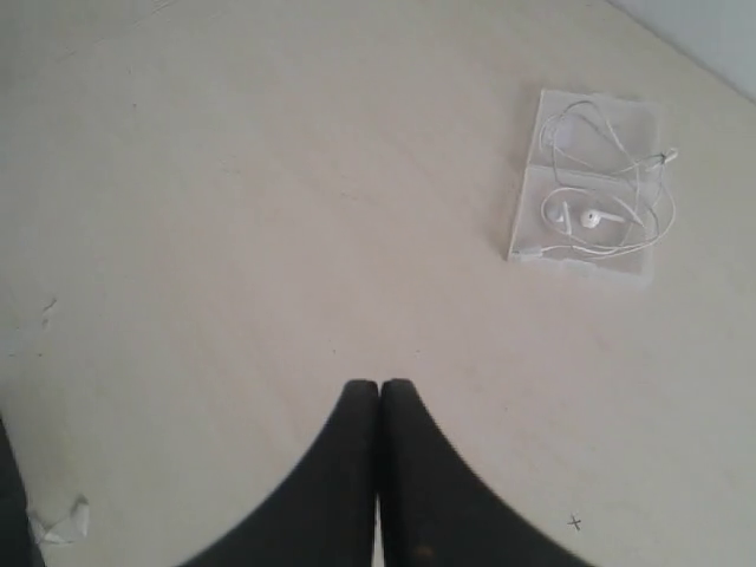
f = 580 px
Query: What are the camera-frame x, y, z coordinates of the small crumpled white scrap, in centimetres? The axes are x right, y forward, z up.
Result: (-23.0, 43.2, -19.4)
